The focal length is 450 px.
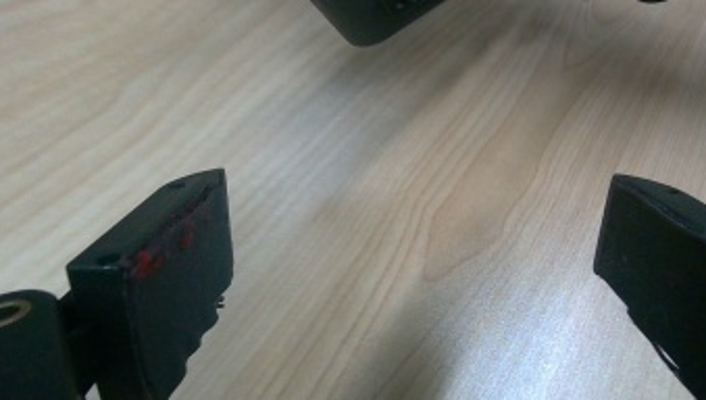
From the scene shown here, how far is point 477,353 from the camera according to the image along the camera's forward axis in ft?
0.450

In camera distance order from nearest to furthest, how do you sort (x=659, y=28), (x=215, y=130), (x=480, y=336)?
(x=480, y=336), (x=215, y=130), (x=659, y=28)

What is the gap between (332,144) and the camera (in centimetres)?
17.0

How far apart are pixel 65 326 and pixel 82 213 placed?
0.100m

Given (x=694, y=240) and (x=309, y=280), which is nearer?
(x=694, y=240)

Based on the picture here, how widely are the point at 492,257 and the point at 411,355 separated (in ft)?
0.144

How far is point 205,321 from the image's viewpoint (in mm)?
77

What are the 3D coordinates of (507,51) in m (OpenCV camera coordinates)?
(0.072, -0.070, 0.205)

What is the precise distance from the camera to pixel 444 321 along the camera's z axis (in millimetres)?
141

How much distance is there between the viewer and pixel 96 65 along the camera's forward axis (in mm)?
176

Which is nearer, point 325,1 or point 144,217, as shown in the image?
point 144,217

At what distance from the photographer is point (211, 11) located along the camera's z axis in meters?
0.197

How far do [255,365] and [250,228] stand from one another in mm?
43

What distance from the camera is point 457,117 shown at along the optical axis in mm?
182

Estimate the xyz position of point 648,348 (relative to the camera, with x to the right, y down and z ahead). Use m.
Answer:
(0.095, 0.048, 0.143)

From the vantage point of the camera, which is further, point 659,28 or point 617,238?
point 659,28

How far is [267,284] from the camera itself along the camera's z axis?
0.142 meters

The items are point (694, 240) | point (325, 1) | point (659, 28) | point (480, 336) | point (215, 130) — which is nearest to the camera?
point (694, 240)

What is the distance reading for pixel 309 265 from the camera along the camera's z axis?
5.74 inches

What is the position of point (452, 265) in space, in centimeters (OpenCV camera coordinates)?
(3.3, 2.2, 15.1)

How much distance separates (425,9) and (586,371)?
0.387ft

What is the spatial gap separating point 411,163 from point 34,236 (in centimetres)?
12.4

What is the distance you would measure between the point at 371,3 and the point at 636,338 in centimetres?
13.3
